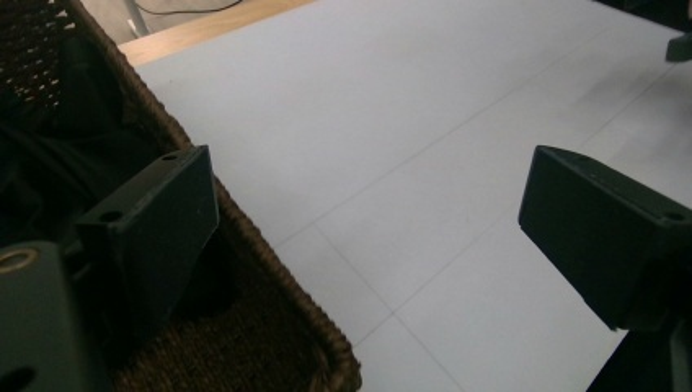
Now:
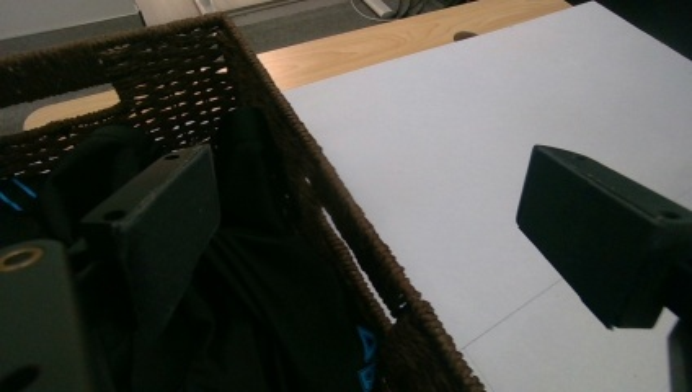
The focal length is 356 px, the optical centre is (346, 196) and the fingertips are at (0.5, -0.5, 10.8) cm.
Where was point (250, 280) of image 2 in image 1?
[79, 169]
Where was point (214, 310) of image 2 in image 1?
[47, 198]
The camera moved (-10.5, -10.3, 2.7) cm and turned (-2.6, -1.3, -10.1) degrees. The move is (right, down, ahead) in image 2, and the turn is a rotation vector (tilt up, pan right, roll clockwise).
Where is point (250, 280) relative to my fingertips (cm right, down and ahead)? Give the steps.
Match in image 1: (79, 169)
Lens distortion: small
With the camera's turn undone = (79, 169) rotated by (2.6, 1.3, 10.1) degrees = (100, 108)
Parallax in y = 108 - 280 = -172 px
Pixels from centre = 108 - 196 = -88 px
Depth = (focal length × move down - pixels from centre × move ahead) / parallax = (356 × (-10.3) - (-88) × 2.7) / (-172) = (-3666.8 - (-237.6)) / (-172) = -3429.2 / (-172) = 19.9 cm
Right of the camera = (x - centre x) × depth / focal length = (250 - 346) × 19.9 / 356 = -5.4 cm
Down from the camera = (y - centre y) × depth / focal length = (280 - 196) × 19.9 / 356 = 4.7 cm
From the fingertips = (right, down, depth) - fingertips = (-5.4, 4.7, 19.9) - (0.5, -0.5, 10.8) = (-5.9, 5.2, 9.1) cm
Between the fingers? no
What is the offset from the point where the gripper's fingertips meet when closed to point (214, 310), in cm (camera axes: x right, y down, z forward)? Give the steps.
Match in image 1: (47, 198)
Lens distortion: small
With the camera's turn undone = (47, 198) rotated by (2.6, 1.3, 10.1) degrees = (65, 131)
Parallax in y = 131 - 310 = -179 px
Pixels from centre = 131 - 196 = -65 px
Depth = (focal length × move down - pixels from centre × move ahead) / parallax = (356 × (-10.3) - (-65) × 2.7) / (-179) = (-3666.8 - (-175.5)) / (-179) = -3491.3 / (-179) = 19.5 cm
Right of the camera = (x - centre x) × depth / focal length = (214 - 346) × 19.5 / 356 = -7.2 cm
Down from the camera = (y - centre y) × depth / focal length = (310 - 196) × 19.5 / 356 = 6.2 cm
From the fingertips = (right, down, depth) - fingertips = (-7.2, 6.2, 19.5) - (0.5, -0.5, 10.8) = (-7.7, 6.7, 8.7) cm
Between the fingers? no
